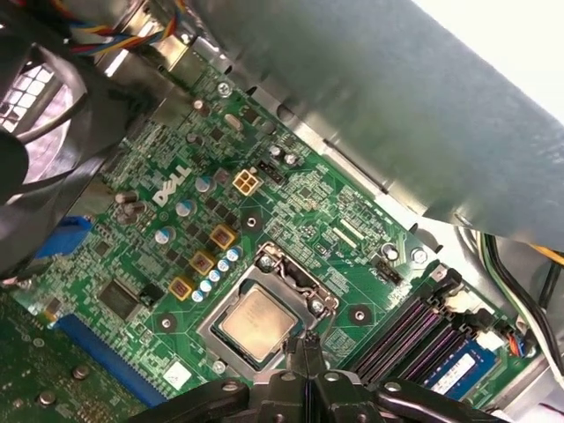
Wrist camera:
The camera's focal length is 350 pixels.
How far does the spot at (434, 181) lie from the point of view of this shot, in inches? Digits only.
3.9
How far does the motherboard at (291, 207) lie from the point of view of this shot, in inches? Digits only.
7.3
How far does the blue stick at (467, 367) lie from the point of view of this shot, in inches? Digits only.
6.3
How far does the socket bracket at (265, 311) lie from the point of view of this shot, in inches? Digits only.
7.2
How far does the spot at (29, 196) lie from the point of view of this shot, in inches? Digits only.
5.2
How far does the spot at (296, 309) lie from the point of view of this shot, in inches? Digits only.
7.1
